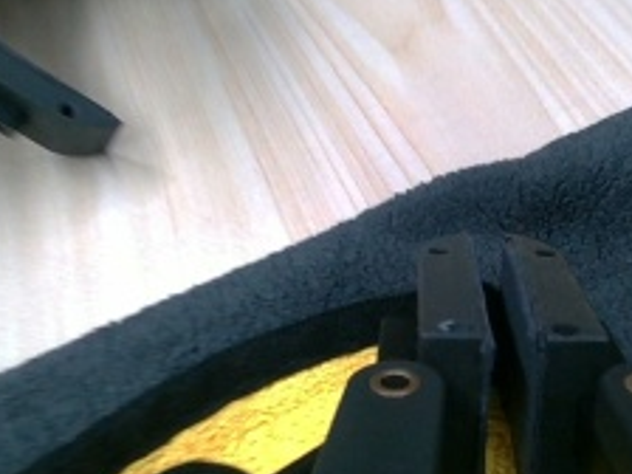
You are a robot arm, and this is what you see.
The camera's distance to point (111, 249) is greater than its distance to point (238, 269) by 0.047 m.
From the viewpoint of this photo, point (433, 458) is 0.055 m away.
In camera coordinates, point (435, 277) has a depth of 0.088 m.
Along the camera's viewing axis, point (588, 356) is 0.068 m out.
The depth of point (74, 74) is 0.206 m.
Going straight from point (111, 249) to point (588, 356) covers 0.128 m.
